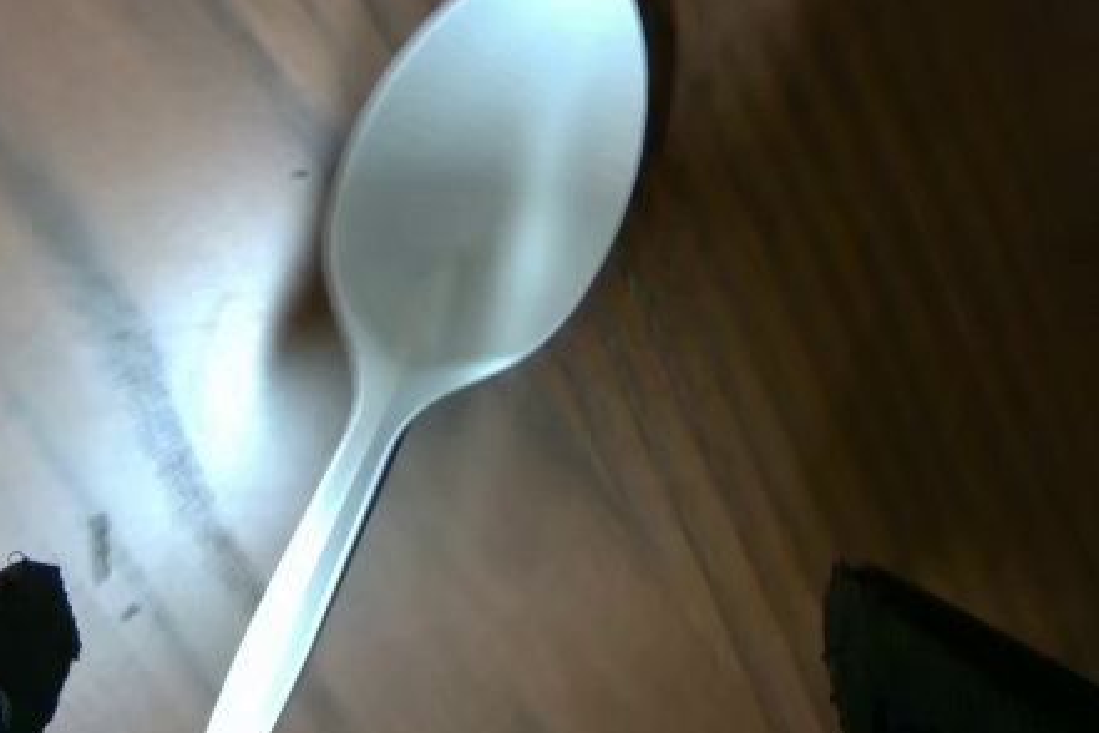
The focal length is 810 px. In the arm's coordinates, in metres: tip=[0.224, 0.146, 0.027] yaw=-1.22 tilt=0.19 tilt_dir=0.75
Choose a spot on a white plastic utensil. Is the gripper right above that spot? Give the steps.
White plastic utensil: pixel (494, 145)
Spot straight below the gripper: (449, 461)
Offset right in the picture ~ 0.006 m
Offset up in the picture ~ 0.052 m
Picture right, in the arm's axes = (cos(yaw), sin(yaw)) = (cos(-1.22), sin(-1.22)) = (0.344, -0.939)
Picture up, in the arm's axes = (-sin(yaw), cos(yaw)) = (0.939, 0.344)
Move = offset right * picture right + offset up * picture up = 0.006 * (0.344, -0.939) + 0.052 * (0.939, 0.344) = (0.051, 0.012) m
Goal = tip + move = (0.224, 0.146) + (0.051, 0.012) = (0.275, 0.158) m
Length of the move = sqrt(0.051**2 + 0.012**2) = 0.052 m
Lined up (within 0.02 m)? 0.052 >= 0.02, so no
